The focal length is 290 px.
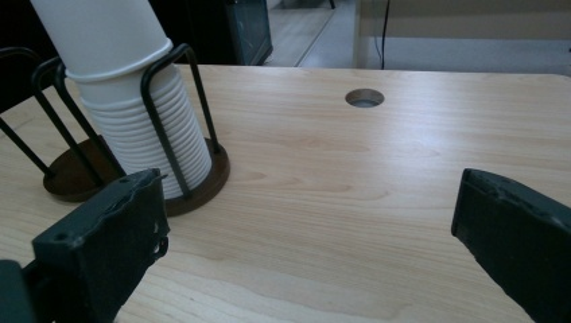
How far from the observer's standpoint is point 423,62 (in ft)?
6.146

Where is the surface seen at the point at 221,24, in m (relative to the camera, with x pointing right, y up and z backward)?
(-0.307, 0.665, -1.423)

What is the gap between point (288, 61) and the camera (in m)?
2.097

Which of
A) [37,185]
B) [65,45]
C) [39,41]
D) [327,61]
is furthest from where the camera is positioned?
[327,61]

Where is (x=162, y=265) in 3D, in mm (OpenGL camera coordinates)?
(-95, -82, -227)

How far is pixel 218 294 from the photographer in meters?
0.206

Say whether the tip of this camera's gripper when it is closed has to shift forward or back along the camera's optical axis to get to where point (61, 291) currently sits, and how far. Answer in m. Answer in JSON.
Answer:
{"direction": "back", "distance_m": 0.057}

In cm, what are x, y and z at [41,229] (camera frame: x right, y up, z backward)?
(-22.5, -6.3, -26.9)

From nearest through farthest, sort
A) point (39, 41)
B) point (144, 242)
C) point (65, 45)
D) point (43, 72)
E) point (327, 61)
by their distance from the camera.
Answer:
1. point (144, 242)
2. point (65, 45)
3. point (43, 72)
4. point (39, 41)
5. point (327, 61)

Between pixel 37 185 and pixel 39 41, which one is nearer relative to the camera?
pixel 37 185

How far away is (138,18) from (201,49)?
1.371 m

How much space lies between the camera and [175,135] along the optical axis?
0.235 m

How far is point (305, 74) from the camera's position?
45.2cm

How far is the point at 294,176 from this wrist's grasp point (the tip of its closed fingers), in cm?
17.4

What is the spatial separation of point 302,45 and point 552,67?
158.0 centimetres

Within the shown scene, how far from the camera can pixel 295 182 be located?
281mm

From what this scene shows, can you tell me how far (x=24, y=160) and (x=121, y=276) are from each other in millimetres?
406

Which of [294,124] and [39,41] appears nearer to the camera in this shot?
[294,124]

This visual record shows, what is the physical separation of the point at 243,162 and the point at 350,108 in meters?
0.154

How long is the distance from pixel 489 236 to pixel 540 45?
256.2 centimetres

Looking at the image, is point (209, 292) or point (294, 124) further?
point (294, 124)

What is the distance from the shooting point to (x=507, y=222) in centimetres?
6.8

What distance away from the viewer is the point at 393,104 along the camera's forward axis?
0.365 m

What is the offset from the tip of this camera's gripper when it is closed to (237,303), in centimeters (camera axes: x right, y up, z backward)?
(-4.1, -9.1, -8.7)

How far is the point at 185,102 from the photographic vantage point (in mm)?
237

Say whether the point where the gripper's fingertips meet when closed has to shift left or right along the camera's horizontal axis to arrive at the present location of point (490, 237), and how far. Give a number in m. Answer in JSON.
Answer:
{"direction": "right", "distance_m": 0.043}
